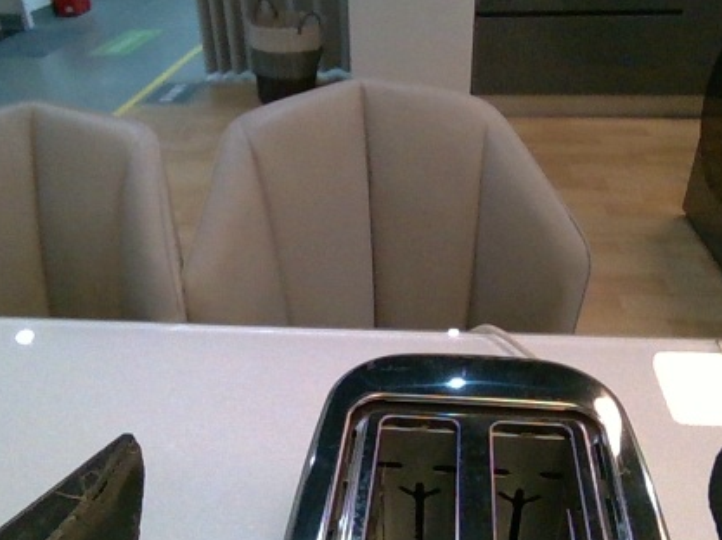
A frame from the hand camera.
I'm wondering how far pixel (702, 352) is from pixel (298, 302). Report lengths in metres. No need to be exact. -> ~0.47 m
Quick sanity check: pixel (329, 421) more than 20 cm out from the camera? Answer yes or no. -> yes
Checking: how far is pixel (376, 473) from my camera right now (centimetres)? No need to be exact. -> ~31 cm
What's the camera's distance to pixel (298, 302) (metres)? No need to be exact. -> ~0.89 m
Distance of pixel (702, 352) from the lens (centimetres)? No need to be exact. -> ~67 cm
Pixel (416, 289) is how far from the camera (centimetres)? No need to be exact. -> ~92 cm
